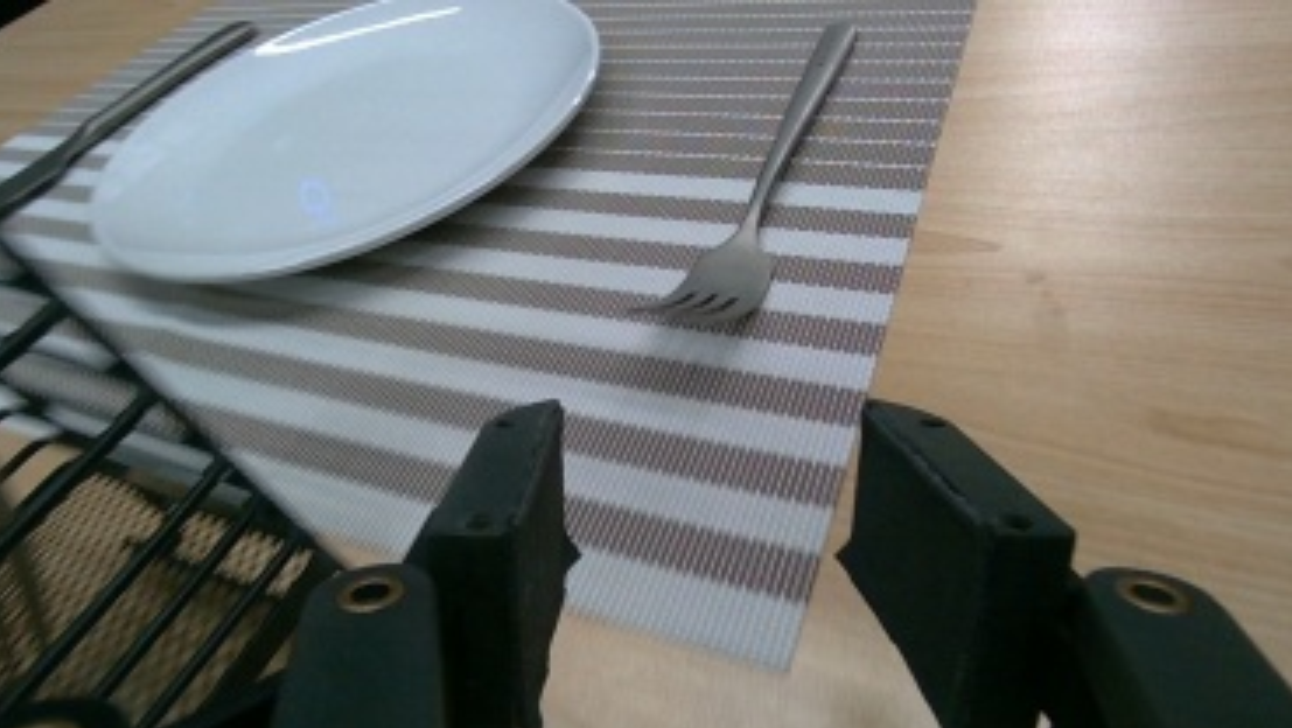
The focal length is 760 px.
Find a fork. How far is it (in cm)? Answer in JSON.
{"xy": [723, 288], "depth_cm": 21.0}
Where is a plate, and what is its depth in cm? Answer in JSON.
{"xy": [372, 117], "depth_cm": 31.4}
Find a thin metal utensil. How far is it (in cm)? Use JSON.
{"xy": [12, 197], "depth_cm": 33.4}
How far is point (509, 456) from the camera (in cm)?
8.8
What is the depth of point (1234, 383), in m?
0.163
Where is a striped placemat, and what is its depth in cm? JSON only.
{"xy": [341, 369], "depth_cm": 22.1}
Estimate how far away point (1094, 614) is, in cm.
6.7
